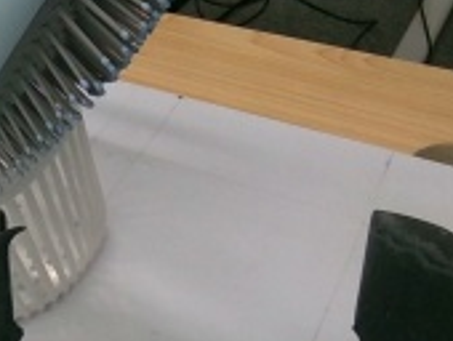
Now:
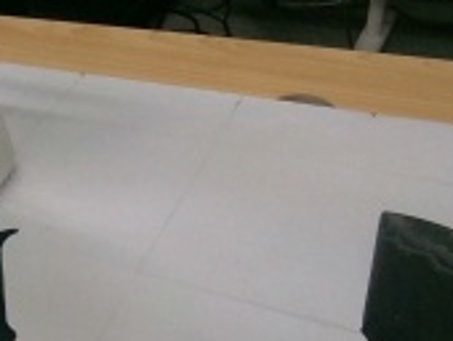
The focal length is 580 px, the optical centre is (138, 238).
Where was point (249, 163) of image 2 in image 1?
hidden
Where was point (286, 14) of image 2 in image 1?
out of view
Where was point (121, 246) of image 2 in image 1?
out of view
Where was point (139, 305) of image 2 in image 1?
out of view
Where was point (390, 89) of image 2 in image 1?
out of view
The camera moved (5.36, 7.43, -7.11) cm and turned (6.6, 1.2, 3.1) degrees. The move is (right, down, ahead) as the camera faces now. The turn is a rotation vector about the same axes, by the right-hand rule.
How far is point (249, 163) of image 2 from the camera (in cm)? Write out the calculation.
Match in image 1: hidden, so can't triangulate
Estimated depth ≈ 32.1 cm
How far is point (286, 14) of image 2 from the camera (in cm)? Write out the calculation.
Match in image 1: out of view, so can't triangulate
Estimated depth ≈ 174.7 cm
